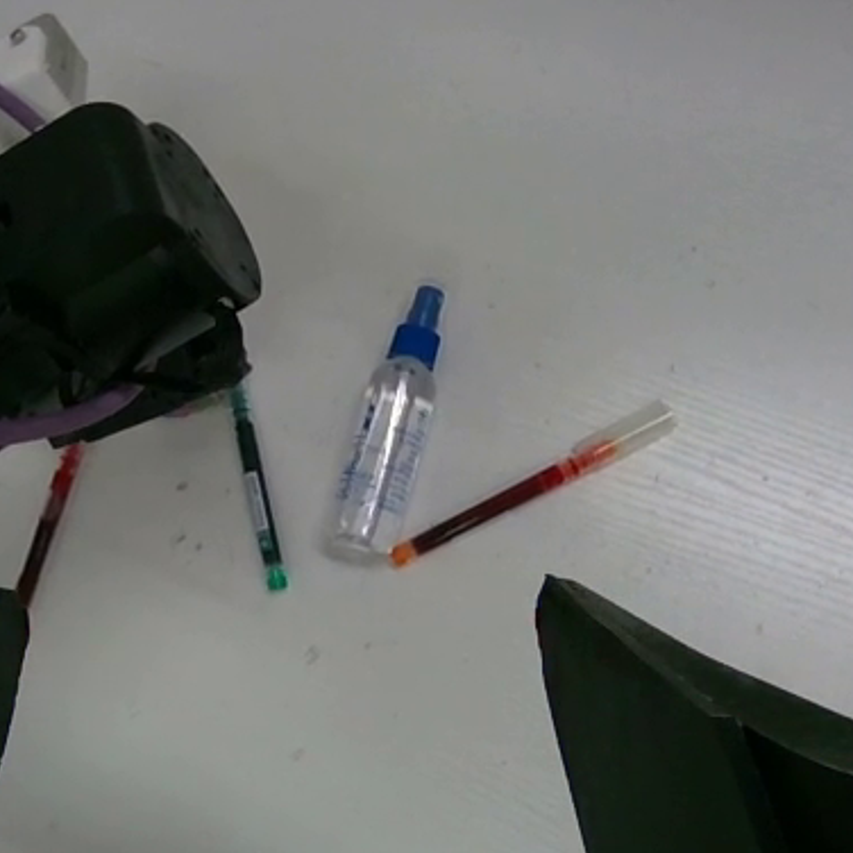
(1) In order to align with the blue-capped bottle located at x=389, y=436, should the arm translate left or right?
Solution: Right.
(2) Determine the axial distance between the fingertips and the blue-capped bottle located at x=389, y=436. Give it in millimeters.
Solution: About 204 millimeters.
